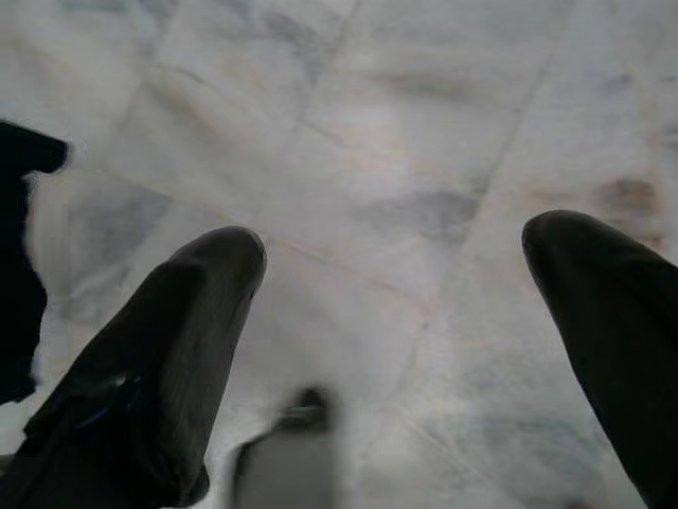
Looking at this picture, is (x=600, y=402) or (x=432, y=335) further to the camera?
(x=432, y=335)

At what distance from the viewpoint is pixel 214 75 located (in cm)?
69.2

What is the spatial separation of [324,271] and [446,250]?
19.1cm

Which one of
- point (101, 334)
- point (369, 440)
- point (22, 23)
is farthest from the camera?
point (22, 23)

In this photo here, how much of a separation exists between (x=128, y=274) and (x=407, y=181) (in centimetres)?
46.4

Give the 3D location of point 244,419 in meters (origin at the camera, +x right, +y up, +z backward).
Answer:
(-0.146, -0.254, -0.629)

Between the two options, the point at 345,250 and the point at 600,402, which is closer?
the point at 600,402

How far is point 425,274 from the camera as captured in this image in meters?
0.652

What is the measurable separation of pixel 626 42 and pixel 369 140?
0.508 m

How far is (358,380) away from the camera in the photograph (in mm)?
637

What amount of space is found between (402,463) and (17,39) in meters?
1.057

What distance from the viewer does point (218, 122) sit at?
2.242 ft

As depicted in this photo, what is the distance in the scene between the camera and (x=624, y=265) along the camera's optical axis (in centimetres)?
7.1

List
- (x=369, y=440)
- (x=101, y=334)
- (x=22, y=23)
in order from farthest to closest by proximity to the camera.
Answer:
(x=22, y=23), (x=369, y=440), (x=101, y=334)

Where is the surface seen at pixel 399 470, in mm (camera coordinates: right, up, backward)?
(85, -327, -623)

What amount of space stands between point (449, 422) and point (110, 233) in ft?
1.987

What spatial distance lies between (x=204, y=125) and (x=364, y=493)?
61.9 centimetres

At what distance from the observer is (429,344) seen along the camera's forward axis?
25.22 inches

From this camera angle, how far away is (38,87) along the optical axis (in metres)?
0.812

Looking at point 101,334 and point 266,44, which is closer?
point 101,334

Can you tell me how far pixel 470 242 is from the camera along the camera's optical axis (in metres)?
0.656

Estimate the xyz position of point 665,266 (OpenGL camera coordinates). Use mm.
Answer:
(53, -3, -69)

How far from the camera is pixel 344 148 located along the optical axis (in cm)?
67.1
